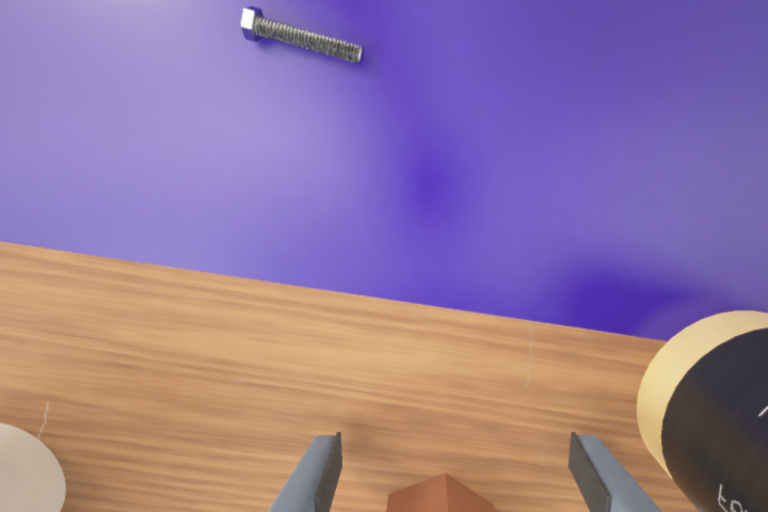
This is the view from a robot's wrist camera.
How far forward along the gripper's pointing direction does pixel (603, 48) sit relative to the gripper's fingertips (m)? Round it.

0.01 metres

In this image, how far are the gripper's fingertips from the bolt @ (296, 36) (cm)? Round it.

13 centimetres

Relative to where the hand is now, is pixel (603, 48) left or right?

right

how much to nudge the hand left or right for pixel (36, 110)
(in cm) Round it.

left: 13 centimetres

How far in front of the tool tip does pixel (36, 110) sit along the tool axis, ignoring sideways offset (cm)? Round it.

1 centimetre

